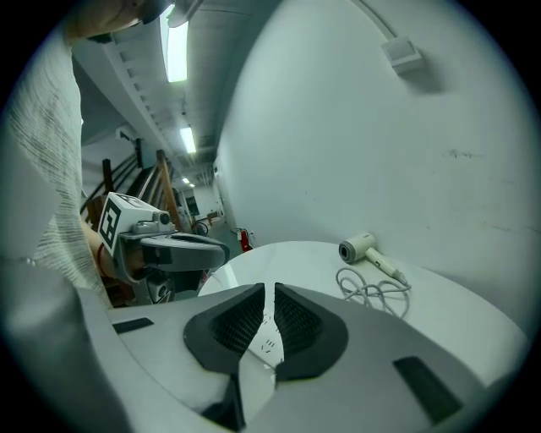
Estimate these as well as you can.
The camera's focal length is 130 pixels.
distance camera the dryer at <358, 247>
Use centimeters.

34cm

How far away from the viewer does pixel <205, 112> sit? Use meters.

1.64m

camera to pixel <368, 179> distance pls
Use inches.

13in

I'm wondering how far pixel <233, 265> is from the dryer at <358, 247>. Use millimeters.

472mm

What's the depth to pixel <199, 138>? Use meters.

2.32m

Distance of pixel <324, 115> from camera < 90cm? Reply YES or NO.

YES

